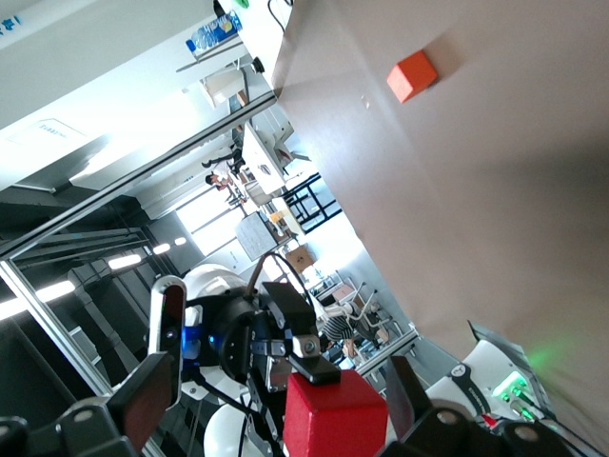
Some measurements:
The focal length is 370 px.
gripper aperture needed for the red block at x=413, y=75?
~2.7 in
